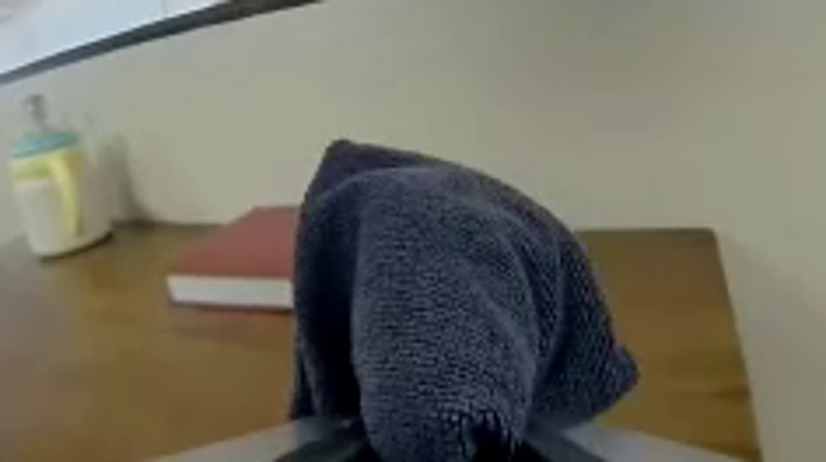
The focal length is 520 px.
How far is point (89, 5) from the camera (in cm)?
470.7
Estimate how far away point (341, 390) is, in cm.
10.5
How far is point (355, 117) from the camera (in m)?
0.543
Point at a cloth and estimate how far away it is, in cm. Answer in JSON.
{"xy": [456, 320], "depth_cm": 9.4}
